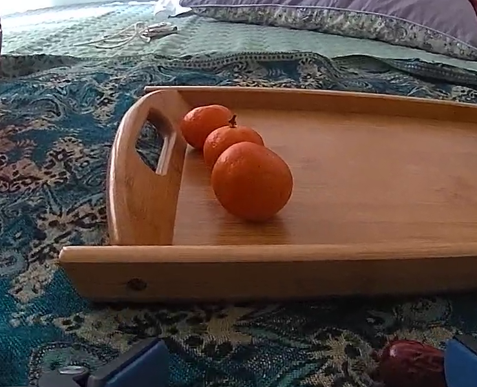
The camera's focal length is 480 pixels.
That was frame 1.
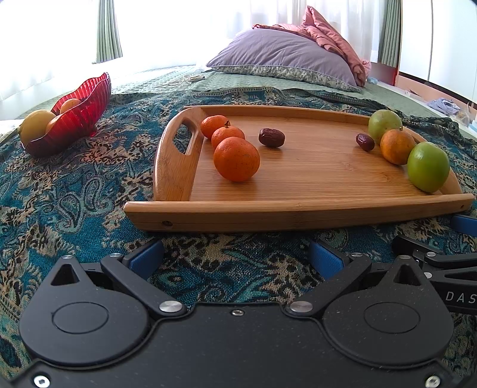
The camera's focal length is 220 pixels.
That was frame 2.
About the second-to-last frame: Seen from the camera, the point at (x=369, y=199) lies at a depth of 27.0 cm.
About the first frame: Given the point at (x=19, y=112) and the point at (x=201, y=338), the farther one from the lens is the point at (x=19, y=112).
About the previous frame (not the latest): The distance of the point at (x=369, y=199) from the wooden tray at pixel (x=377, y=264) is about 8.8 cm.
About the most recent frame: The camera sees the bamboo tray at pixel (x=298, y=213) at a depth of 14.6 cm.
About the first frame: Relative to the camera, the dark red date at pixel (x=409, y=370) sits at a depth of 14.5 cm.
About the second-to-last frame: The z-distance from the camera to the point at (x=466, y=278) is 19.4 cm.
